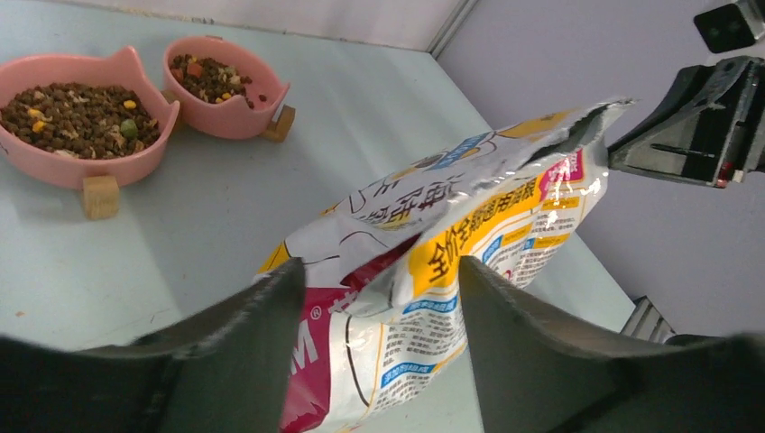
How much reach is still needed along the approach axis to get level with the kibble at (214,81), in millimetres? Format: JSON
=> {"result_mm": 322}
Robot, how far are your fingertips from the pink bowl at (226,119), in millimetres? Format: JSON
=> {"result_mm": 334}
lateral offset of the thin cat-food bag at (490,218) from the gripper fingers, in millimetres? Format: JSON Positive means right.
=> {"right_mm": 63}
Align with the kibble at (214,81): left or right? Format: JSON
=> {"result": "left"}
Tell me how much farther the gripper must advance to line up with the thin cat-food bag at (490,218). I need it in millimetres. Format: JSON
=> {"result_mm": 65}
